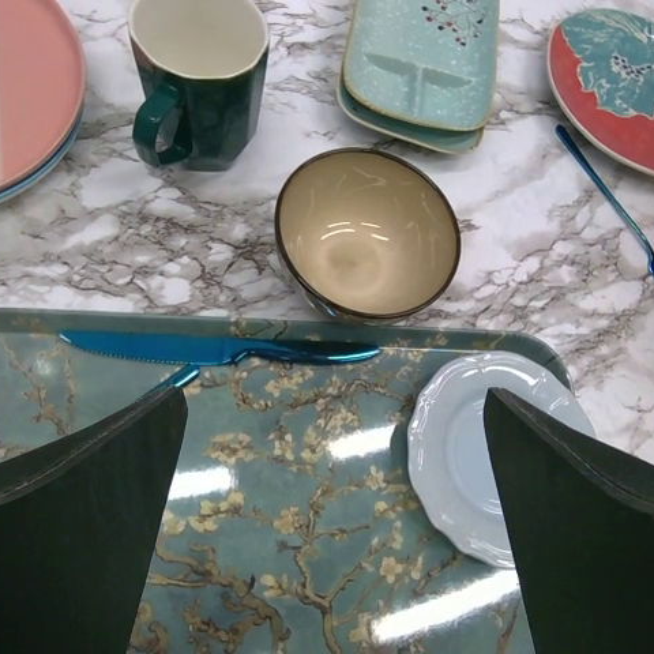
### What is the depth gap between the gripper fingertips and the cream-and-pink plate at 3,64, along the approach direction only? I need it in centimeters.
31.3 centimeters

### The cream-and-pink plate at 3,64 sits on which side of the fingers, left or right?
left

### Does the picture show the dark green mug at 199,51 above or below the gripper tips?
above

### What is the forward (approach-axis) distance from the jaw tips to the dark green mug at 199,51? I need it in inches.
10.3 inches

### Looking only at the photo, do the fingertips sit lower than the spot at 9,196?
yes

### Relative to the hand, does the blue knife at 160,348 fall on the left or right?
left

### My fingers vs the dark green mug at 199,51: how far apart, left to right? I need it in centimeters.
left: 9.1 centimeters

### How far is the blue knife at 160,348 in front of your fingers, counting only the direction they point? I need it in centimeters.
14.1 centimeters

